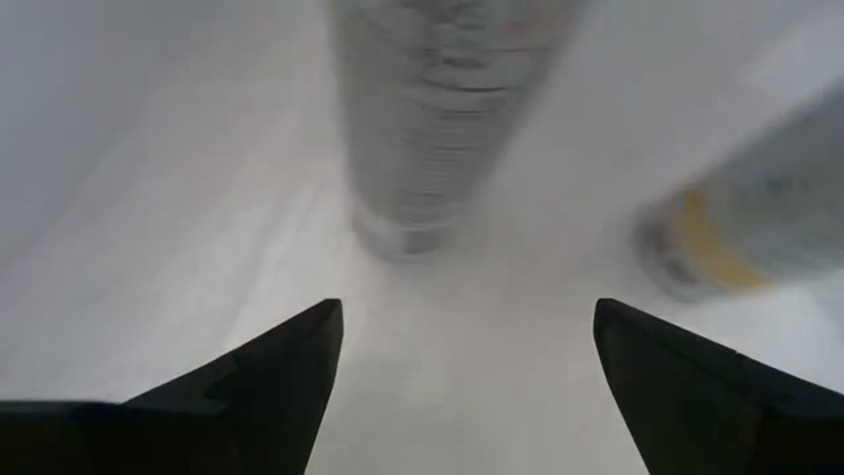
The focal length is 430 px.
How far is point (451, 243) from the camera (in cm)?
21.1
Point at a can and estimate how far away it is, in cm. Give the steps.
Position in the image: (743, 235)
Endpoints: (732, 158), (807, 276)
Size in the image = sqrt((807 - 732)^2 + (276 - 158)^2) = 140 px
Real size: about 5.0 cm
Depth = focal length * real size / size in the image = 430 * 5.0 / 140 = 15.4 cm
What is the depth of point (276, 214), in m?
0.204
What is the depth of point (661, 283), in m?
0.208
